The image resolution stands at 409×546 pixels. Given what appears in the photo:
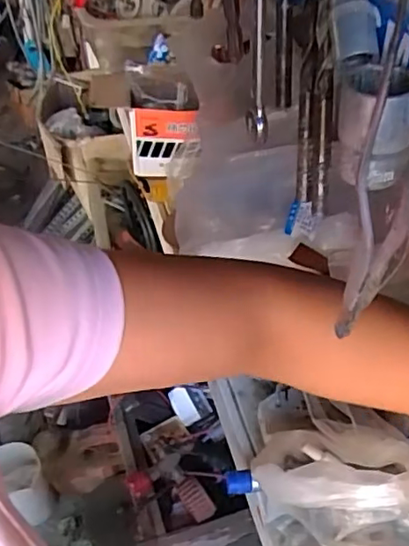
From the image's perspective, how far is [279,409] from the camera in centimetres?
48.4

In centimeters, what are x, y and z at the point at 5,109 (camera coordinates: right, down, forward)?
(-86.4, -70.9, 265.9)

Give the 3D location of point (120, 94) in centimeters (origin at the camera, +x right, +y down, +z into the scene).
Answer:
(-9.2, -19.7, 66.6)

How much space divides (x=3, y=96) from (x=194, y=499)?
7.628ft

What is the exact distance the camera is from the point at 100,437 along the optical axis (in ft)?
4.175

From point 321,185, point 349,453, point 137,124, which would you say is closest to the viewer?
point 321,185

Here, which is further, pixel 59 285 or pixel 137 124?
pixel 137 124

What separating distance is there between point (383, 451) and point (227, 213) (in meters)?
0.261

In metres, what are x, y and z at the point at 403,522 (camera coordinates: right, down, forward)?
(0.140, 0.176, 0.386)

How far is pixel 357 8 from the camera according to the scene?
5.64 inches

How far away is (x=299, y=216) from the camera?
538 mm

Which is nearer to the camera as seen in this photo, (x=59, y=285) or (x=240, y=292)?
(x=59, y=285)

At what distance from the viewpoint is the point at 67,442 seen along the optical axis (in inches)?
49.87

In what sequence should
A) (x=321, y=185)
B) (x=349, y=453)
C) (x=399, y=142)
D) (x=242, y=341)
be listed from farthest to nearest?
(x=349, y=453)
(x=242, y=341)
(x=321, y=185)
(x=399, y=142)

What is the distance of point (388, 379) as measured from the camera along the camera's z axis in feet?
1.106

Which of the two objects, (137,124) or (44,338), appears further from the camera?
(137,124)

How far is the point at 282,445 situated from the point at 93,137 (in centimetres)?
96.1

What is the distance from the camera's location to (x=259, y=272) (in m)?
0.349

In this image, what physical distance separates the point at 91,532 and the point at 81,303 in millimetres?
1223

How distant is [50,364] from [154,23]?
2.596ft

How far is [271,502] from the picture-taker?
16.73 inches

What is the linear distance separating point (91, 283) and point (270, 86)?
20.5 cm

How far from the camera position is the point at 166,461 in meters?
0.775
